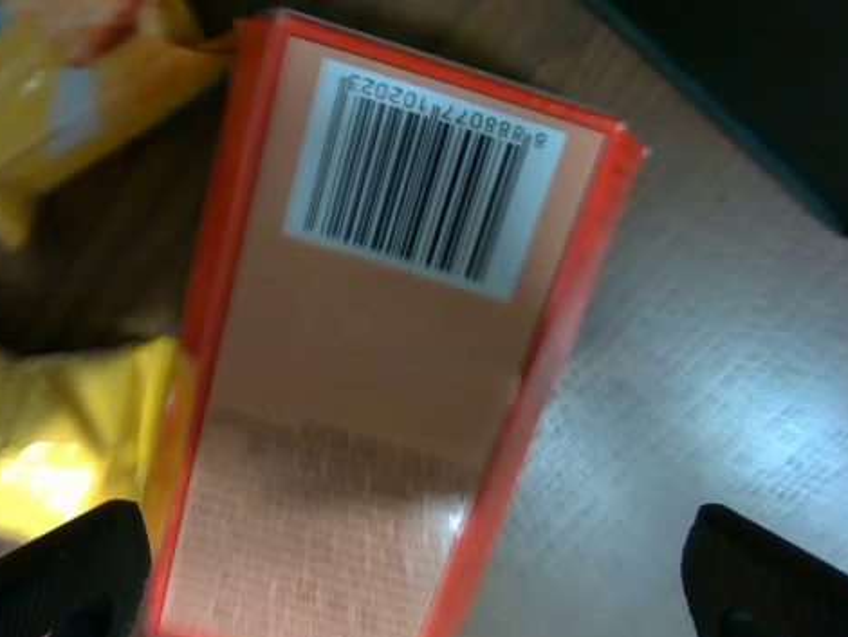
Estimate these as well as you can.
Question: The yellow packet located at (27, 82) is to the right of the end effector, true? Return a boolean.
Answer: false

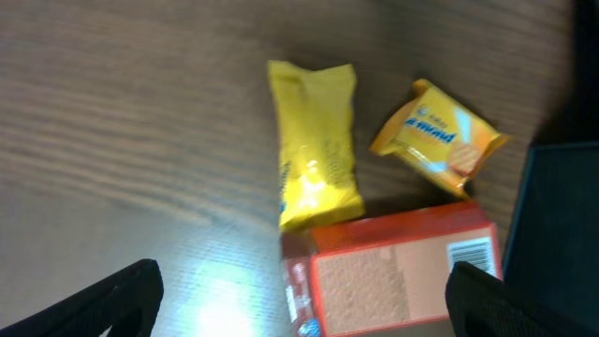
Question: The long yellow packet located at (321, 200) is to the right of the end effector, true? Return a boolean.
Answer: true

